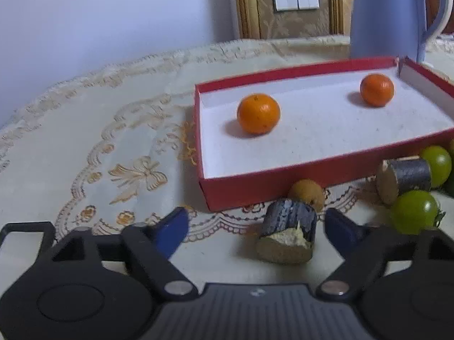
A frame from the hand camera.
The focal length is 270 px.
Question: When the small round orange mandarin located at (x=258, y=110) is moved to the green fruit located at (x=437, y=157), does it go right or left in the photo?
Answer: right

Question: In this image, would the small round orange mandarin located at (x=258, y=110) be right or left of the blue kettle located at (x=389, y=3)?
Answer: left

Question: Would the small round orange mandarin located at (x=258, y=110) be too wide for fingers opened to 60 millimetres?
Answer: no

Question: Tell me whether the green fruit located at (x=437, y=157) has to head closer to the camera or farther from the camera to reach the blue kettle located at (x=389, y=3).
Answer: farther

